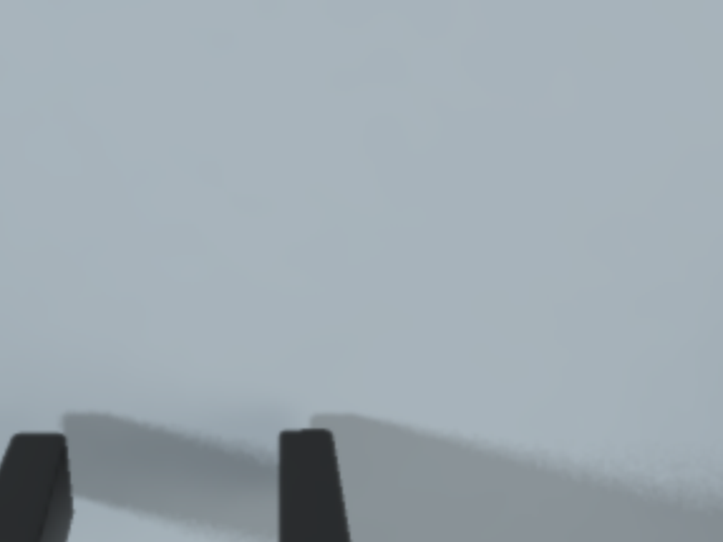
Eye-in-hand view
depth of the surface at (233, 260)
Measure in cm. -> 10.2 centimetres
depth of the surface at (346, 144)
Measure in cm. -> 9.7 centimetres
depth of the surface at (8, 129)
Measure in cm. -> 9.6 centimetres
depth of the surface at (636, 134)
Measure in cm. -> 9.7 centimetres
